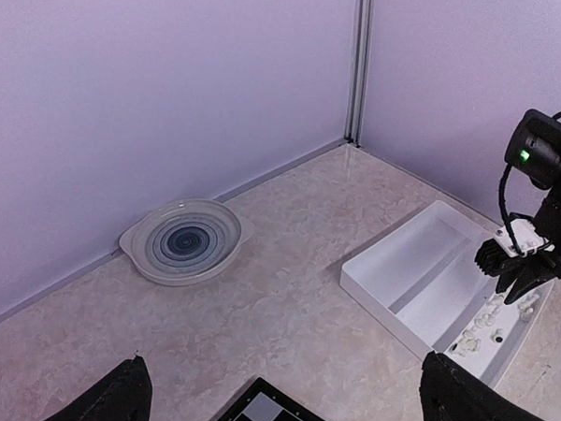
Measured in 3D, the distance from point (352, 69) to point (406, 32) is 0.170 m.
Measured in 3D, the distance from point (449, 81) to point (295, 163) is 0.386 m.
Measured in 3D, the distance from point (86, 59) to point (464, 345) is 0.635 m.
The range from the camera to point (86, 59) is 0.362 m.
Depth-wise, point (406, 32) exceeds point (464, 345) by 0.245 m.
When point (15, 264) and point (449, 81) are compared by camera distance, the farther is point (449, 81).
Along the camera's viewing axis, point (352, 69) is 0.742 m out.
